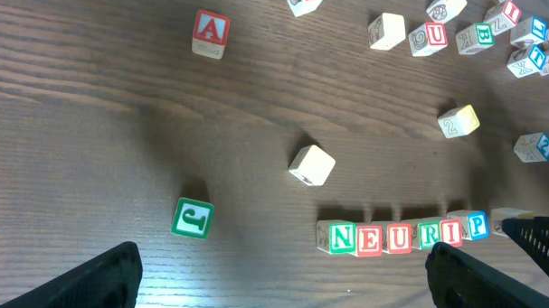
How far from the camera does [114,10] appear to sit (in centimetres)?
27.9

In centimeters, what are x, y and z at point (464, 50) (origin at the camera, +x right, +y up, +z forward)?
(26.1, 14.3, 39.5)

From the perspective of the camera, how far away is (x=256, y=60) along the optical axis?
0.32 meters

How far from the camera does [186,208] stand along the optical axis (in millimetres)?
249

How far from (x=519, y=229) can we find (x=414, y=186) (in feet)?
0.38

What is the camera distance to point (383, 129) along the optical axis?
35.1 cm

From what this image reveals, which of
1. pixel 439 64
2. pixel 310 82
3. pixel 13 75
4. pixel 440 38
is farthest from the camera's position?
pixel 439 64

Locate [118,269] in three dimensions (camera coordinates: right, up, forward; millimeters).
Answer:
(-44, -33, 84)

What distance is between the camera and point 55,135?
0.25 meters

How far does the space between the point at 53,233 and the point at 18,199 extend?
0.127 feet

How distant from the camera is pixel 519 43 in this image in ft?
1.41

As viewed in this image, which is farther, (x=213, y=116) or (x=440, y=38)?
(x=440, y=38)

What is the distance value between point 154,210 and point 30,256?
9.8 centimetres

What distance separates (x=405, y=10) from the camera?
383 millimetres

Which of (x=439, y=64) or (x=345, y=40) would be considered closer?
(x=345, y=40)

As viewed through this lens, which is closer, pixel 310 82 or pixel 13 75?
pixel 13 75

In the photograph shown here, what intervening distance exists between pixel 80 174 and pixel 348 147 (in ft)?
0.87

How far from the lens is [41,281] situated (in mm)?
239

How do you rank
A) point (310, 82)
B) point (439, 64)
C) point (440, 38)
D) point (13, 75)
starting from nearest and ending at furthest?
point (13, 75), point (310, 82), point (440, 38), point (439, 64)

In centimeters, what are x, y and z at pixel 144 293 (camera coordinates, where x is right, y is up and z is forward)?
(-11.5, -12.3, 25.9)

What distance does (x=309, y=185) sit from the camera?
31.5cm

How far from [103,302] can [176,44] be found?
0.866 ft

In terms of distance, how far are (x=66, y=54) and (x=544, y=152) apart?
57.4cm
